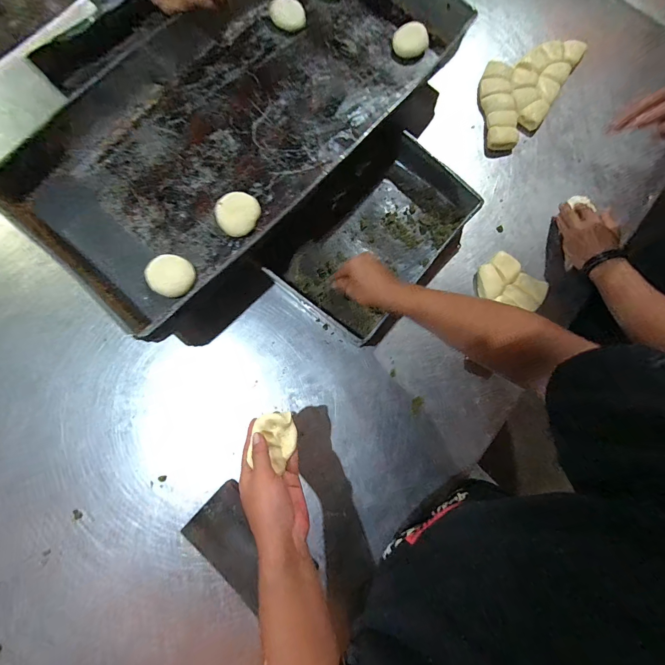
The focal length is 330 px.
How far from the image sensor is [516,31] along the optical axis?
0.753 m

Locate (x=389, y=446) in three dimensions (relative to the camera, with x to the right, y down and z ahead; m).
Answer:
(0.097, 0.196, 0.572)

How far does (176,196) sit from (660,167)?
36.66 inches

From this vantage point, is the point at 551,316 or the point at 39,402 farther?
the point at 551,316

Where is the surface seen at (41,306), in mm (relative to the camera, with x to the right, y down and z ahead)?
(-515, -47, 591)

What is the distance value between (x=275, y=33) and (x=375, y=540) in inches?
36.47

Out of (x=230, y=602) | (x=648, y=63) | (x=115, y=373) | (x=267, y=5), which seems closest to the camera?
(x=230, y=602)

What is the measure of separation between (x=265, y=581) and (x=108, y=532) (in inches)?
13.74

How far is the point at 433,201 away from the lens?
645 millimetres

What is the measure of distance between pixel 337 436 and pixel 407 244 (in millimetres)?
377

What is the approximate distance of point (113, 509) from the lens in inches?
21.21

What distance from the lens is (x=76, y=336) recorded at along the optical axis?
1.934ft

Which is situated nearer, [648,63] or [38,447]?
[38,447]

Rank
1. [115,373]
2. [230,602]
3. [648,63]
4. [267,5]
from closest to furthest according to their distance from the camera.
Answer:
1. [230,602]
2. [115,373]
3. [267,5]
4. [648,63]

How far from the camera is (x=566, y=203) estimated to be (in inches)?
25.57

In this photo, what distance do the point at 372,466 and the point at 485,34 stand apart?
0.954 metres

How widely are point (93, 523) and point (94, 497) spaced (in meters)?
0.041

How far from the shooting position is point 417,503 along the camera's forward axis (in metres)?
0.562

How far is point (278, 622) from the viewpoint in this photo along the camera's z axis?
13.30 inches

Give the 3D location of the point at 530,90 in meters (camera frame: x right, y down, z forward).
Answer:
(0.411, -0.501, 0.693)

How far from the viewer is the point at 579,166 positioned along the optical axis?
2.256ft

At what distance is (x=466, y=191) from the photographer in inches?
24.19

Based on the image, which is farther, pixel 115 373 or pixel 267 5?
pixel 267 5
